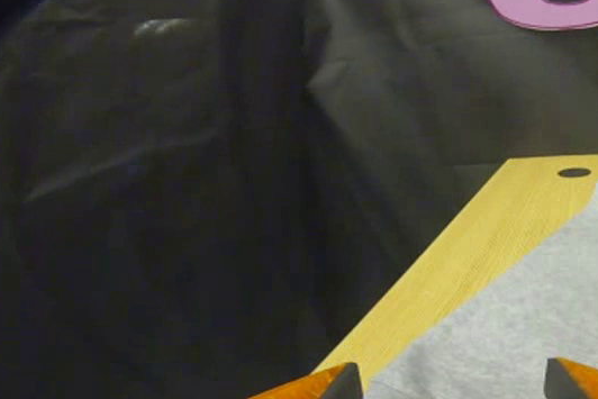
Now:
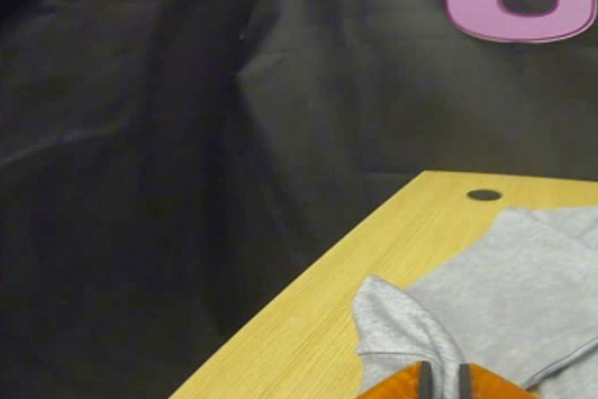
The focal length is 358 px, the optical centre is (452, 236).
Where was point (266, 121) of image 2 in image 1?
[346, 129]
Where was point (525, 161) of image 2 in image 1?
out of view
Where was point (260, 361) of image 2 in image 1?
[399, 331]
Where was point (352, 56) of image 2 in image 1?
[419, 59]
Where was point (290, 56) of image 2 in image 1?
[358, 65]
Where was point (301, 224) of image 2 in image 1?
[393, 223]
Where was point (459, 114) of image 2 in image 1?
[531, 101]
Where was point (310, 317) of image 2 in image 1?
[441, 289]
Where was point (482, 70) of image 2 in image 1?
[545, 58]
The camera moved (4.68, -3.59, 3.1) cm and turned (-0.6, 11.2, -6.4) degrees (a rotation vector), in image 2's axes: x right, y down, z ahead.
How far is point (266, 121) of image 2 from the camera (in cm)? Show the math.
In image 1: (346, 129)
Lens distortion: too large to triangulate
Estimated depth ≈ 63.7 cm
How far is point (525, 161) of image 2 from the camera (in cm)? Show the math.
In image 1: out of view, so can't triangulate
Estimated depth ≈ 65.7 cm
